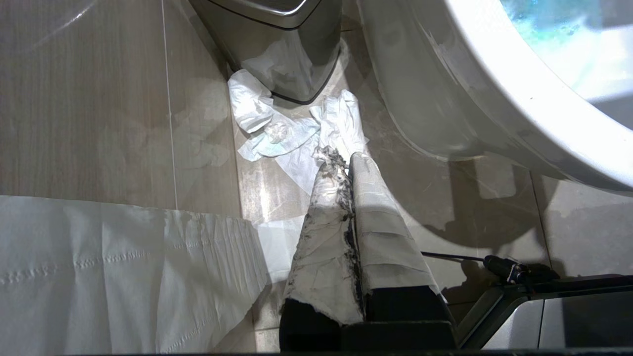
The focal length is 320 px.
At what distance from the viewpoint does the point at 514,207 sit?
68.3cm

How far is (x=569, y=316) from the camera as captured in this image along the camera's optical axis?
15.90 inches

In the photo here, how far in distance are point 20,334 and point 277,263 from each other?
22.82 inches

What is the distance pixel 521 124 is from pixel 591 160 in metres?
0.06

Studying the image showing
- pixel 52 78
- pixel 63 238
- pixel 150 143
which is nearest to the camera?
pixel 63 238

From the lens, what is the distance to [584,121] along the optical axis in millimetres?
259

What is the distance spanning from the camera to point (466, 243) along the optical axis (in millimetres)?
675

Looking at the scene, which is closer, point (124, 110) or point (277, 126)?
point (124, 110)

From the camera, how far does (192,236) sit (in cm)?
23.5

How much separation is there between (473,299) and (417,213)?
209mm

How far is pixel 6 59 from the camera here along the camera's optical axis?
214mm

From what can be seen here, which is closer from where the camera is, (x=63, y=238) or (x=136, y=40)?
(x=63, y=238)

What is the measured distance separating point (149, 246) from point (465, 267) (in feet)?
2.14

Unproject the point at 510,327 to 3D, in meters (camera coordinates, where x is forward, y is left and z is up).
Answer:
(0.404, -0.242, -0.185)

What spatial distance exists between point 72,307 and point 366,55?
2.423ft

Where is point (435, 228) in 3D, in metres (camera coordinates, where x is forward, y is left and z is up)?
(0.680, -0.246, -0.099)

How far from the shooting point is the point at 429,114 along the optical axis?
578 mm

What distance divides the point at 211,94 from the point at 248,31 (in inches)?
6.66

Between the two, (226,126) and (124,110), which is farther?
(226,126)

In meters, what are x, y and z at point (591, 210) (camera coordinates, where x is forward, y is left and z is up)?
(0.677, -0.577, -0.063)

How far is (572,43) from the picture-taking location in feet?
1.39

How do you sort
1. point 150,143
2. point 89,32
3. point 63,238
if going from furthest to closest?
point 150,143 > point 89,32 > point 63,238

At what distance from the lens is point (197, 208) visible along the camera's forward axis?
0.48 metres
